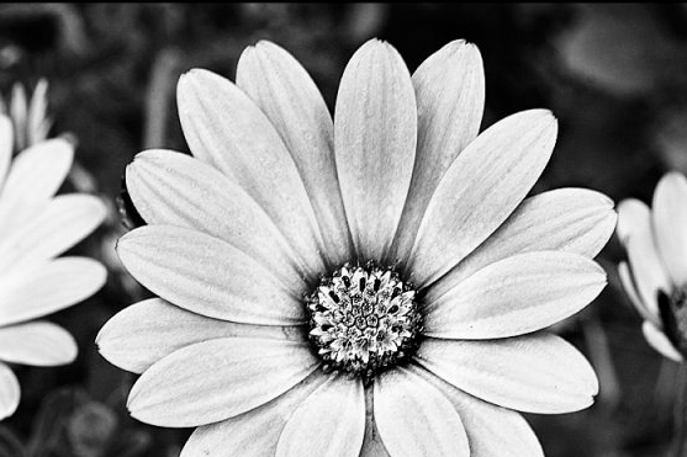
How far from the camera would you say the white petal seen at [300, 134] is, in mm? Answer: 219mm
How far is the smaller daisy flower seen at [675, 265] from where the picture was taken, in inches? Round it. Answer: 10in
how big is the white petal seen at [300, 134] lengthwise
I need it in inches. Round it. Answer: 1in
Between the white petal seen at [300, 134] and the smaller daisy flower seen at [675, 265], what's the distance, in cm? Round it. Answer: 7cm
